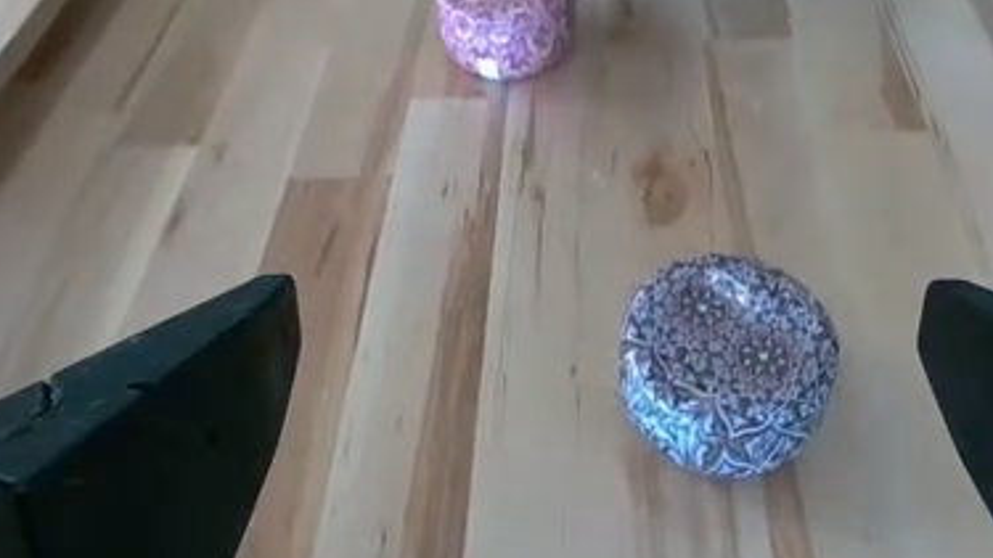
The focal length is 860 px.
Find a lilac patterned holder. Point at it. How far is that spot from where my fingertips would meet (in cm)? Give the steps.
Where the fingertips would meet: at (614, 337), depth ≈ 11.0 cm
Lilac patterned holder: at (732, 353), depth ≈ 24.3 cm
Forward = object depth − fingertip depth = 24.3 − 11.0 = 13.3 cm
Right of the fingertips ≈ 4.6 cm
Down from the fingertips ≈ 2.8 cm
Straight-line distance = √(forward² + right² + down²) = √(13.3² + 4.6² + 2.8²) = 14.3 cm
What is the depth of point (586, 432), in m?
0.272
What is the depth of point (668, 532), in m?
0.248
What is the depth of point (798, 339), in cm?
24.6
